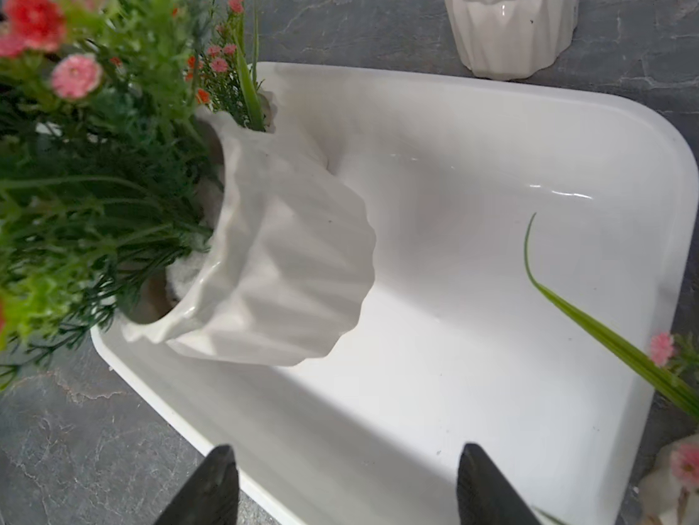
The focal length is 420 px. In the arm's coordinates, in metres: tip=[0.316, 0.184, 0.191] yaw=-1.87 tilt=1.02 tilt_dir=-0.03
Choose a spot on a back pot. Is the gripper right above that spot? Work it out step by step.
Back pot: pixel (511, 2)
Spot straight below the gripper: (476, 485)
Offset right in the image ~ 0.069 m
Offset up in the image ~ 0.258 m
Image right, in the arm's axes = (cos(yaw), sin(yaw)) = (cos(-1.87), sin(-1.87)) = (-0.295, -0.956)
Image up, in the arm's axes = (-sin(yaw), cos(yaw)) = (0.956, -0.295)
Move = offset right * image right + offset up * image up = 0.069 * (-0.295, -0.956) + 0.258 * (0.956, -0.295) = (0.226, -0.142) m
Target = tip + move = (0.316, 0.184) + (0.226, -0.142) = (0.542, 0.042) m
Distance to move = sqrt(0.226**2 + (-0.142)**2) = 0.267 m
Lined up (within 0.02 m)? 0.267 >= 0.02, so no
